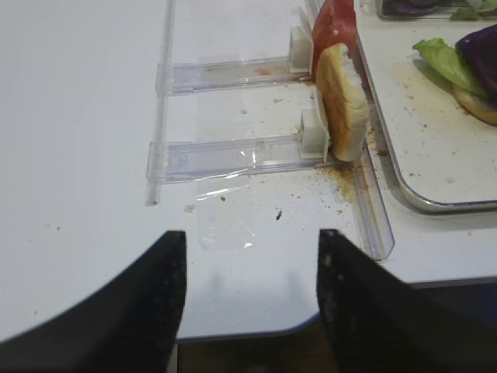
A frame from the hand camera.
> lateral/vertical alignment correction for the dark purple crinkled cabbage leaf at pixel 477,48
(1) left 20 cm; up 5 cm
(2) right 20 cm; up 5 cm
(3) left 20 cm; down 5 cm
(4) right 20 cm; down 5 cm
(2)
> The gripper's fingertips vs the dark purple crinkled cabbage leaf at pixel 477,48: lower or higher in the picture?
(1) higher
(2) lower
(2)
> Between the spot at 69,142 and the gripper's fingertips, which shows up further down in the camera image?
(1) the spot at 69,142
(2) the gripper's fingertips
(2)
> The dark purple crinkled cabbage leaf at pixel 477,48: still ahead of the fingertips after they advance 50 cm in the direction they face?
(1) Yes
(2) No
(2)
